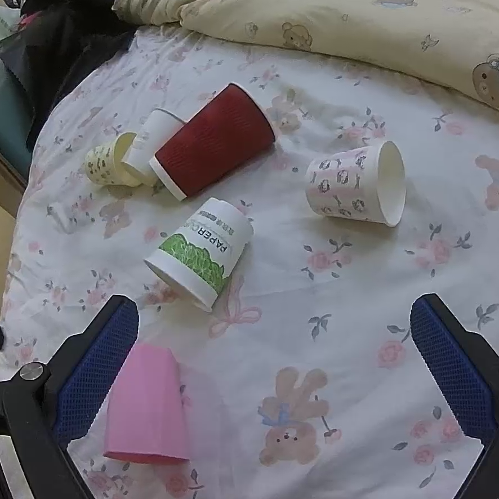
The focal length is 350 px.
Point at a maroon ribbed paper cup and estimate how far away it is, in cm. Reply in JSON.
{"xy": [230, 130], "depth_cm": 35.3}
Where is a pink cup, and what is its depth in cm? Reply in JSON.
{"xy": [145, 417], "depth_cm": 19.9}
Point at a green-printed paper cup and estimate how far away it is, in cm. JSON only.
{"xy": [198, 257], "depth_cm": 26.5}
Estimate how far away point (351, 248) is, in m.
0.291
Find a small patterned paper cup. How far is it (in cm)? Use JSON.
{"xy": [361, 183], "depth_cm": 25.8}
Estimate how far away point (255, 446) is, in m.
0.207
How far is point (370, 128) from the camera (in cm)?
35.0
